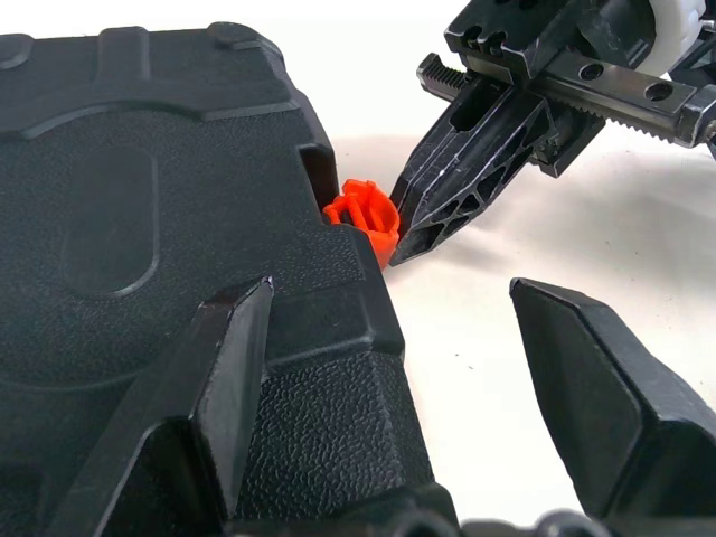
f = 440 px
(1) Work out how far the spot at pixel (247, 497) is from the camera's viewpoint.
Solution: 86 mm
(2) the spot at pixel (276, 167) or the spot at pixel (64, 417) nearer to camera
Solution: The spot at pixel (64, 417)
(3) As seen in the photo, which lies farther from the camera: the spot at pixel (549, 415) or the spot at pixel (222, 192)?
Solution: The spot at pixel (222, 192)
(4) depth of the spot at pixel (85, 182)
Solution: 128 mm
